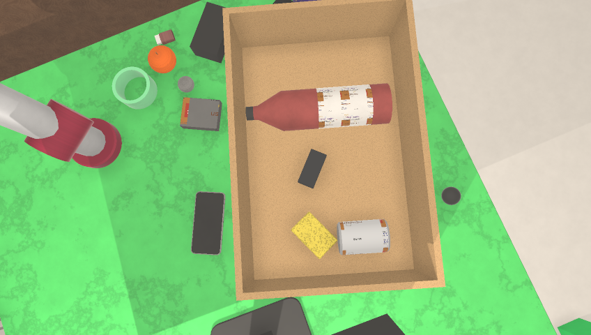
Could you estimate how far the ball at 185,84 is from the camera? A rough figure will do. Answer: 0.96m
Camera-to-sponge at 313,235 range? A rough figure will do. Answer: 0.91m
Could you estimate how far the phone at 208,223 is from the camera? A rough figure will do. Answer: 0.94m
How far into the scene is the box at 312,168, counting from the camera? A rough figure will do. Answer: 0.92m
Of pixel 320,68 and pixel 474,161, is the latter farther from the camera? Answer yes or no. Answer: yes
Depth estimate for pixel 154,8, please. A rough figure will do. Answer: 1.27m
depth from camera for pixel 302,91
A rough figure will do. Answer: 0.84m
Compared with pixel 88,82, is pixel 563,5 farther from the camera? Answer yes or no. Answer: yes
